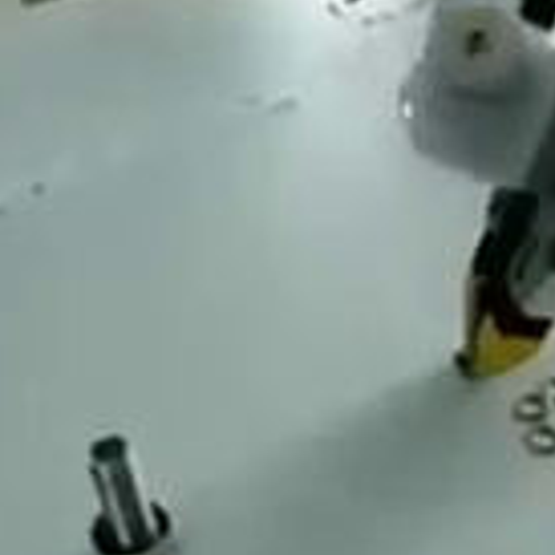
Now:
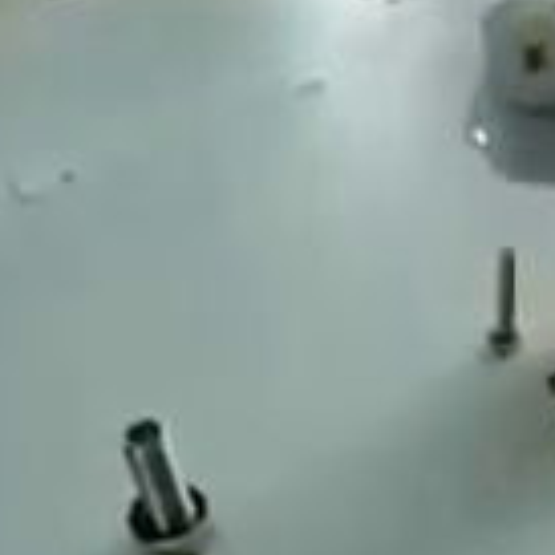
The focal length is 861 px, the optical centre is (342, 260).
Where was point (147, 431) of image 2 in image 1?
[113, 447]
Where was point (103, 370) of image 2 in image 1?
[68, 382]
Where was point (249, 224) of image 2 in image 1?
[218, 242]
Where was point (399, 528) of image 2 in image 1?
[361, 550]
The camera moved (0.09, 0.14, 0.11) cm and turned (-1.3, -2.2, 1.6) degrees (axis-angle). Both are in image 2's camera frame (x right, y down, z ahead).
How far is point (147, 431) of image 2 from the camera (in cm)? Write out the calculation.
Same point in image 1: (113, 447)
Lens distortion: too large to triangulate
Depth by eye ≈ 32.5 cm
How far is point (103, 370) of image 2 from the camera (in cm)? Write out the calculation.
Same point in image 1: (68, 382)
Lens distortion: too large to triangulate
Depth by eye ≈ 45.7 cm
